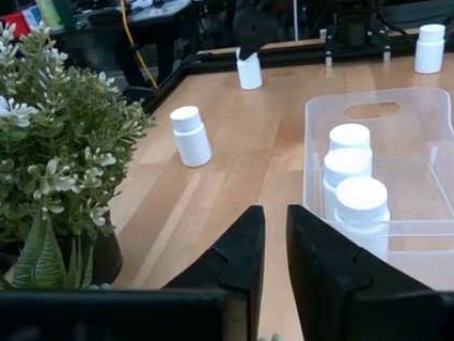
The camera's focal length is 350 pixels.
Is the bottle at (185,118) more than 0.05 meters in width?
(a) Yes
(b) No
b
how long is the thing, the bottle at (185,118)
(a) 0.15 meters
(b) 0.08 meters
(c) 0.29 meters
b
What is the true 3D distance from the plant at (21,132) to the bottle at (185,118)?
(a) 0.49 meters
(b) 0.24 meters
(c) 0.12 meters
b
Seen from the camera, which is farther off, the bottle at (185,118) or the plant at (21,132)?
(a) the bottle
(b) the plant
a
